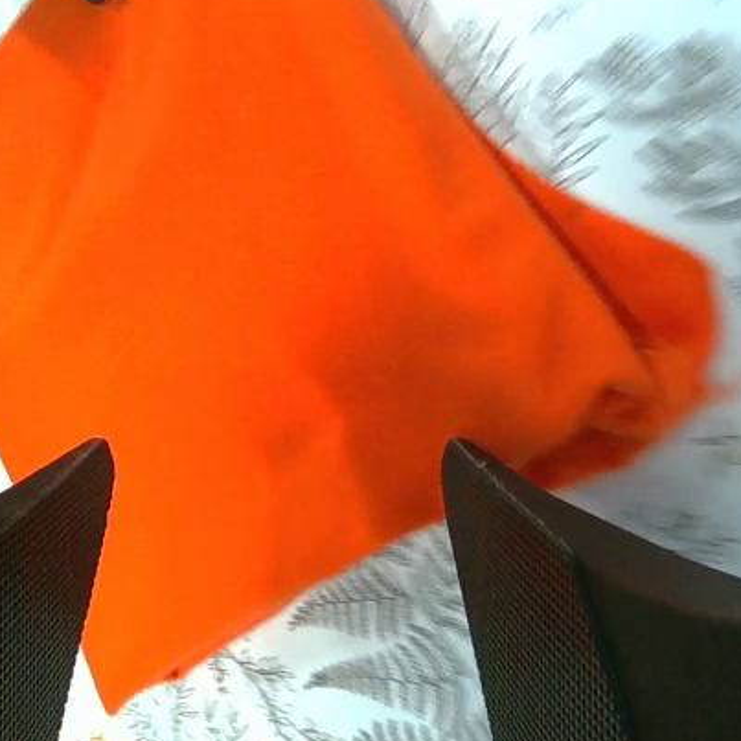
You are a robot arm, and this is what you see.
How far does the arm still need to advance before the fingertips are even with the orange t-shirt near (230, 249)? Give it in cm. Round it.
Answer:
7
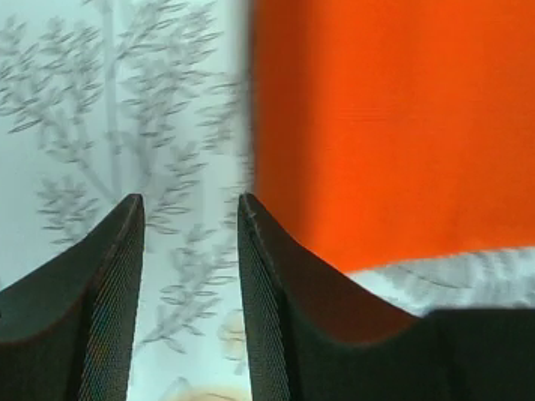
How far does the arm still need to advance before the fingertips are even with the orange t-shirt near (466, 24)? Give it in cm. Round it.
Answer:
7
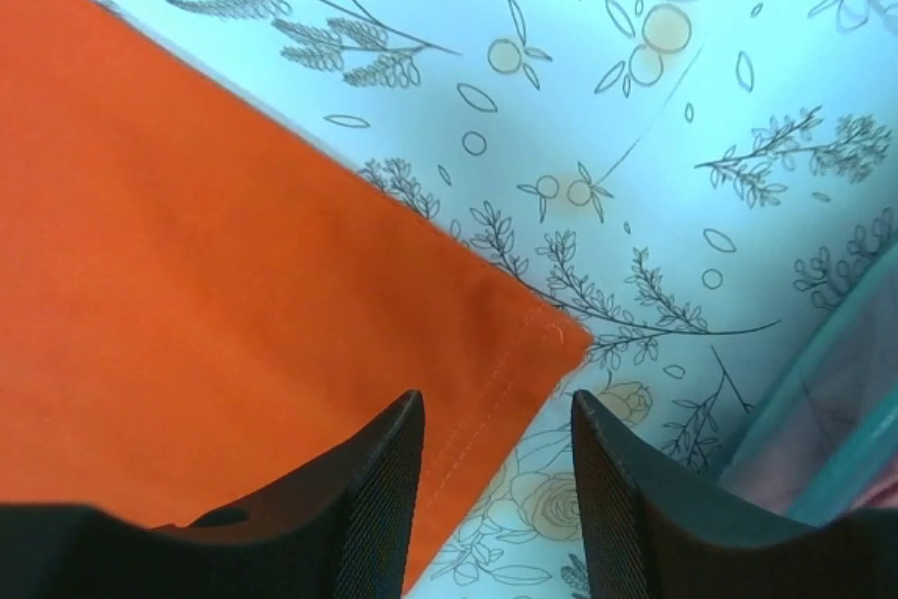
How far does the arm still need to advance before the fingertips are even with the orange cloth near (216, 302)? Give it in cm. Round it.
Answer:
3
